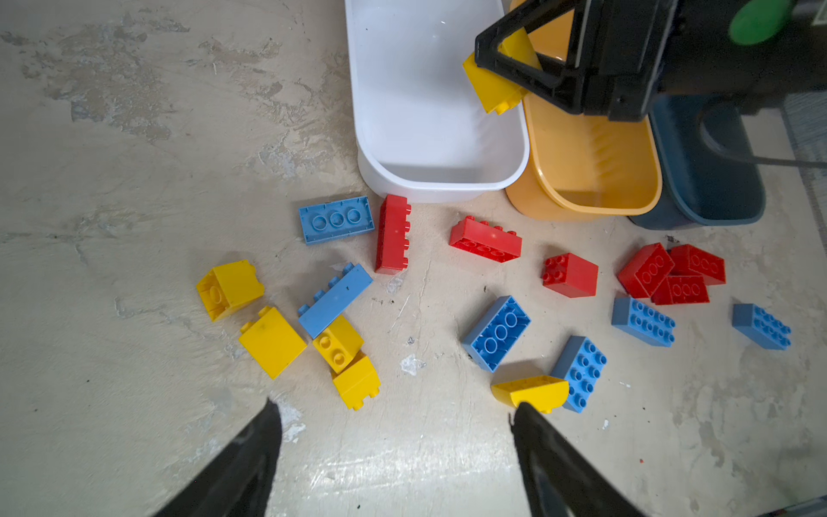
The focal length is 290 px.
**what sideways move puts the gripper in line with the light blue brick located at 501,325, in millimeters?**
Right by 95mm

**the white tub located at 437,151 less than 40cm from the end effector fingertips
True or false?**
True

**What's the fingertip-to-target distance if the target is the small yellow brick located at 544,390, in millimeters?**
224mm

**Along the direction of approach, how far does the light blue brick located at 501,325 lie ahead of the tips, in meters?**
0.152m

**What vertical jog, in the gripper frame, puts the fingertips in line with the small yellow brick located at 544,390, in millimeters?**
Down by 137mm

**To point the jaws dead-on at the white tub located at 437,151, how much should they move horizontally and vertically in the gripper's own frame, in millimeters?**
Right by 40mm and up by 37mm

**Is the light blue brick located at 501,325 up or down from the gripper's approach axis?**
Down

